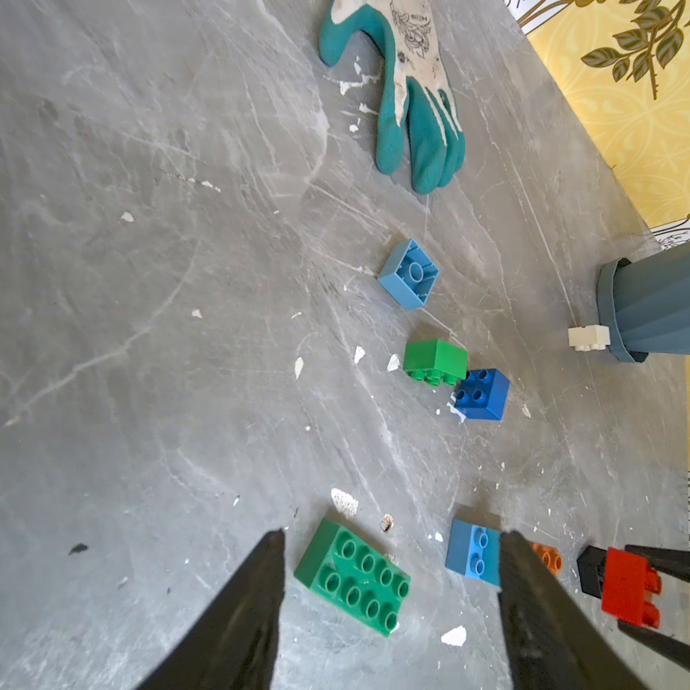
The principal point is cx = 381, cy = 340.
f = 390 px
Q: Estimate the offset from the camera to the upturned light blue square in cm, expressed along x right, y up, z backward.
A: (1.6, 3.9, -25.9)
